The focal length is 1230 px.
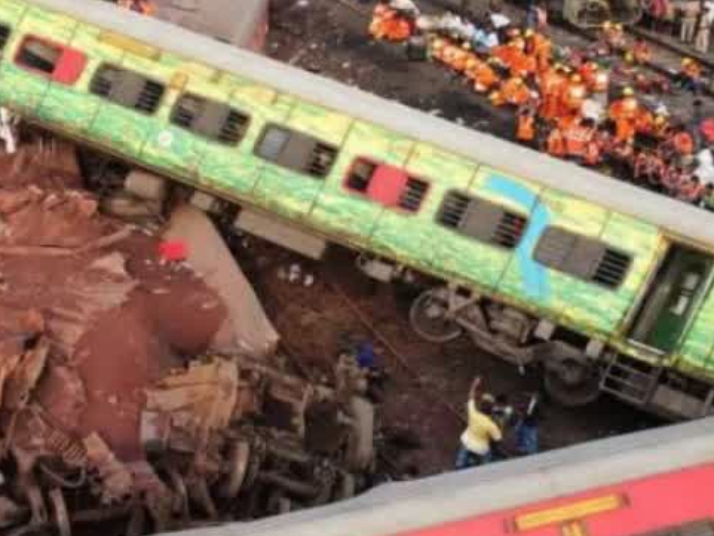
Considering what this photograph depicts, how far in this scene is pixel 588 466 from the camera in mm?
10789

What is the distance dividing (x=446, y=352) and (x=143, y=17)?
7.08m

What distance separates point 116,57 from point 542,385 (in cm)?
813

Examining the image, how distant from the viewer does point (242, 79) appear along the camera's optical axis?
59.7 feet

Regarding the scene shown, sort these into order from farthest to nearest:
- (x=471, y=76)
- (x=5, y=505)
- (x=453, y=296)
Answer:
(x=471, y=76), (x=453, y=296), (x=5, y=505)

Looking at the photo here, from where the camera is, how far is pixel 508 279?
16770 mm

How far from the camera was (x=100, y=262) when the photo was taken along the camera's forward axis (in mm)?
17600

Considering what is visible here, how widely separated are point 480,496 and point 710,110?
18.6 meters

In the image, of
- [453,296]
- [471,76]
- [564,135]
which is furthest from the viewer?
[471,76]

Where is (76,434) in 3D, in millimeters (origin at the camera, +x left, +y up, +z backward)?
(3391, -2003, -14780)

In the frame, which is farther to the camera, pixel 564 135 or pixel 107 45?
pixel 564 135

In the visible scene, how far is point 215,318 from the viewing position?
57.6 feet

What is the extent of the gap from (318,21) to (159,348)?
17796 mm

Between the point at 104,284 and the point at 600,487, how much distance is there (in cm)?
859

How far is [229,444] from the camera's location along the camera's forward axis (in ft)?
47.4

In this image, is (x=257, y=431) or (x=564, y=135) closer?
(x=257, y=431)

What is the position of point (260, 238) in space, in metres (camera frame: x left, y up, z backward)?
(1.55, 0.48, -19.58)

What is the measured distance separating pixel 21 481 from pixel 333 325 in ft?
21.8

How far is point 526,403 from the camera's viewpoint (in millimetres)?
17506

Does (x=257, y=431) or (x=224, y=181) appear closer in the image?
(x=257, y=431)

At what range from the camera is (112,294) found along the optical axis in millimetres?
16824

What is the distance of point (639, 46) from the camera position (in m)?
30.9

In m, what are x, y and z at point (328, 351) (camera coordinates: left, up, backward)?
(0.43, -1.23, -18.33)
